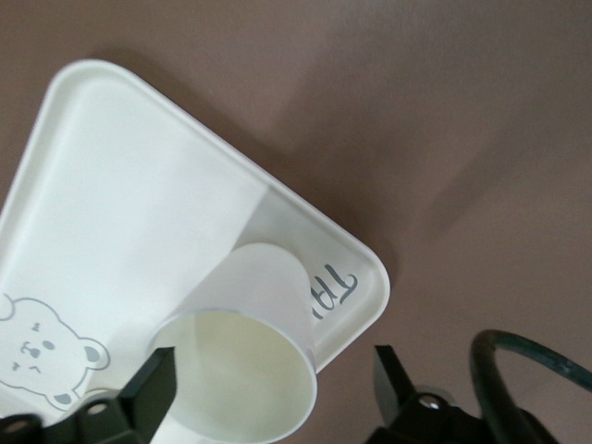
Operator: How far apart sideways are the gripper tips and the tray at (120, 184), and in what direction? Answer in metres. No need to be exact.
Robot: 0.09 metres to the left
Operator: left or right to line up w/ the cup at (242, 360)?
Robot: left
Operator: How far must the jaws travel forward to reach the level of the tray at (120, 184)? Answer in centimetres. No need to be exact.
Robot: approx. 6 centimetres
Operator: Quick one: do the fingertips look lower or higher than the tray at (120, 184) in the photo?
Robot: lower
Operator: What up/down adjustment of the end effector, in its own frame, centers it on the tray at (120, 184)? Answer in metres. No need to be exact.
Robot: 0.08 metres up
